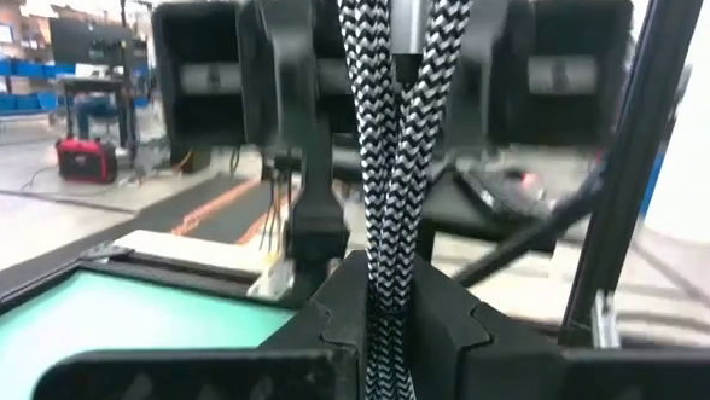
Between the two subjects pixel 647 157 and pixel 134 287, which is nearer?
pixel 647 157

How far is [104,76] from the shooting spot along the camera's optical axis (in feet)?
14.505

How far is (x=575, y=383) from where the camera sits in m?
0.037

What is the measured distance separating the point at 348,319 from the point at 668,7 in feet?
1.618

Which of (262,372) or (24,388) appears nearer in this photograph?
(262,372)

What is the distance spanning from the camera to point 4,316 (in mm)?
541

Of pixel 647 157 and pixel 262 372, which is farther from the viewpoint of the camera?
pixel 647 157

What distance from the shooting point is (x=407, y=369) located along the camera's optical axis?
8.9 cm

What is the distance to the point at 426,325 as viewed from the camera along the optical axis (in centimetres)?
7.9

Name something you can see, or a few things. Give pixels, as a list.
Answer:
- black-and-white braided cable (390, 135)

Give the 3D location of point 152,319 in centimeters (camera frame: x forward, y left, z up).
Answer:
(59.1, 31.0, -18.3)

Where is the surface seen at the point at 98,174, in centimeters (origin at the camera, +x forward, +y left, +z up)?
(408.5, 273.0, 27.0)

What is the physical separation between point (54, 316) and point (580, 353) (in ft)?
2.345

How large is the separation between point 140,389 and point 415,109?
6.2 cm

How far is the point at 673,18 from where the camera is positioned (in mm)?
389

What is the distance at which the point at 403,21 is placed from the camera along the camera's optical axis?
73 millimetres

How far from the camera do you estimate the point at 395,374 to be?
0.289 ft

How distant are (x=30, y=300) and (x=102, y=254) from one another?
0.511 ft
